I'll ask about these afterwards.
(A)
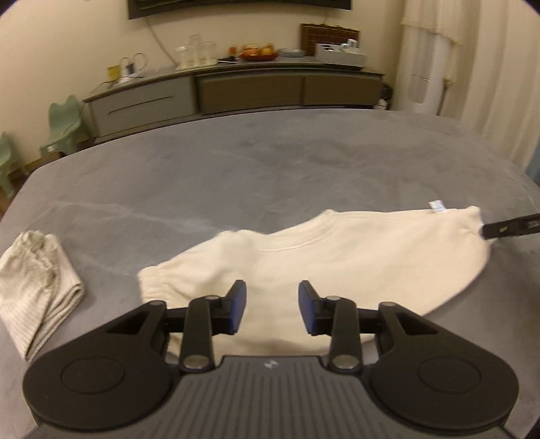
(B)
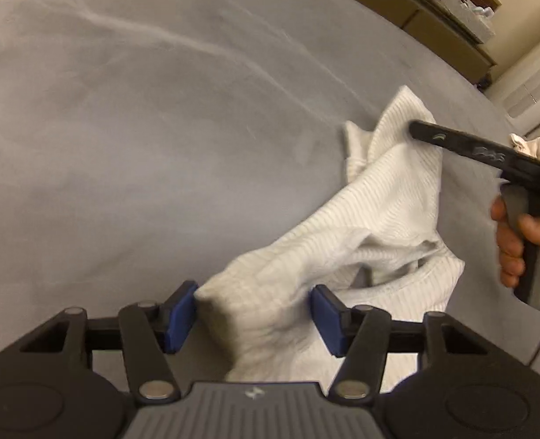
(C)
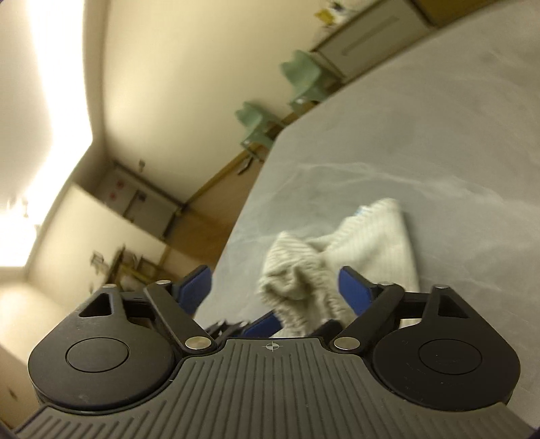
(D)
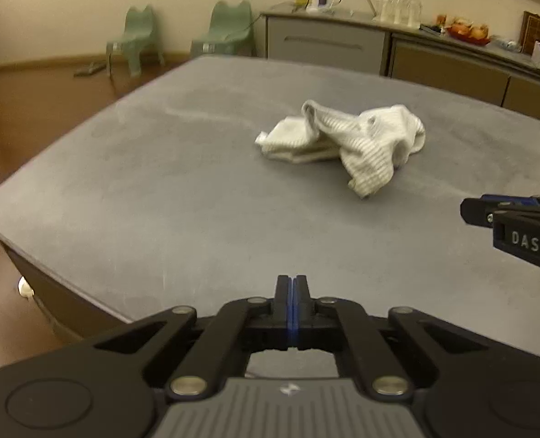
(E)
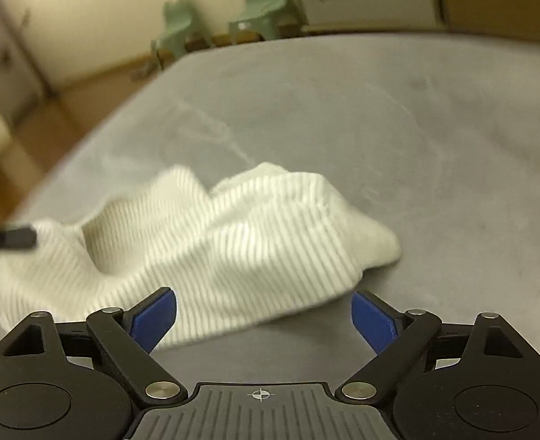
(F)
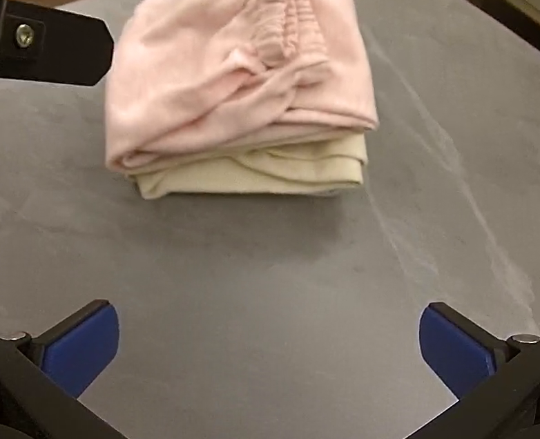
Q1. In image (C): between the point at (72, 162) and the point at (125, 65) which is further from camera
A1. The point at (72, 162)

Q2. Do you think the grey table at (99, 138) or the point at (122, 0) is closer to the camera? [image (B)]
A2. The grey table at (99, 138)

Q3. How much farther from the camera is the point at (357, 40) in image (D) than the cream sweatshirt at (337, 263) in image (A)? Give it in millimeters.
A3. 1229 millimetres

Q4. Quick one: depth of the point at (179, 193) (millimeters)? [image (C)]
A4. 4723 millimetres

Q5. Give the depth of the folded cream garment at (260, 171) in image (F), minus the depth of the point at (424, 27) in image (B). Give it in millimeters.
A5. -901 millimetres

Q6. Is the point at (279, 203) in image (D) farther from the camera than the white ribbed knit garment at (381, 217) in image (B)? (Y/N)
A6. Y

